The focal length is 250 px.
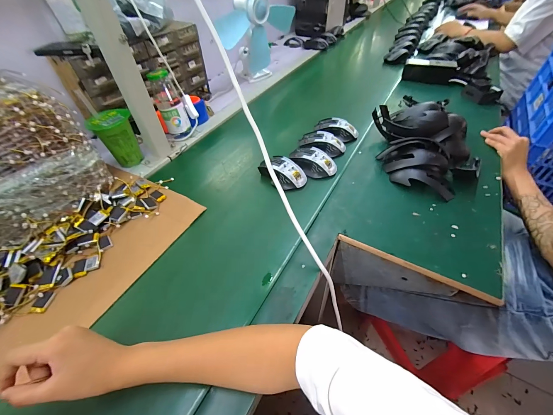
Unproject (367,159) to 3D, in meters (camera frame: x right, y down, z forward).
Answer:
(0.217, -0.113, 0.597)

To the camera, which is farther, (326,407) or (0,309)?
(0,309)

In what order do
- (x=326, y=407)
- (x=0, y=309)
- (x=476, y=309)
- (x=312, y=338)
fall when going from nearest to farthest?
(x=326, y=407)
(x=312, y=338)
(x=0, y=309)
(x=476, y=309)

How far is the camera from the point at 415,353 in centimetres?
102.9

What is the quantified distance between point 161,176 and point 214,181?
135 millimetres

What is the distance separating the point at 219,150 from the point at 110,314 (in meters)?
0.45

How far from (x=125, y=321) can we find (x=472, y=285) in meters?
0.51

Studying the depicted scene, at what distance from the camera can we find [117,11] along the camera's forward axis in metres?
0.55

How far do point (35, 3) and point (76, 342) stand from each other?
756 millimetres

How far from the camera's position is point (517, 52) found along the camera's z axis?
1.21m

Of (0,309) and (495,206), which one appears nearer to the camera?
(0,309)

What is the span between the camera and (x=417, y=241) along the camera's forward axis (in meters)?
0.44

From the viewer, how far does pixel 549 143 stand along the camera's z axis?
31.37 inches

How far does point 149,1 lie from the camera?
0.60m

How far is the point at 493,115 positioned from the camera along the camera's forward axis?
0.74 m

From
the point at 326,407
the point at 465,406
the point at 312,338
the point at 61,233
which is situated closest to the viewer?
the point at 326,407

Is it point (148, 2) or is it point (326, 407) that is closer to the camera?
point (326, 407)

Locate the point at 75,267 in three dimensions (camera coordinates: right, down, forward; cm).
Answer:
(-34.9, 10.3, 43.3)

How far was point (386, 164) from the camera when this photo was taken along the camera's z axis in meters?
0.57

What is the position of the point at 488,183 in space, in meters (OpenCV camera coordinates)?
(0.446, -0.051, 0.529)

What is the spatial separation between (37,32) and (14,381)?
73.0 centimetres

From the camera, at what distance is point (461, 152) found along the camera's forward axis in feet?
1.93

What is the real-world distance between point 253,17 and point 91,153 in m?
0.67
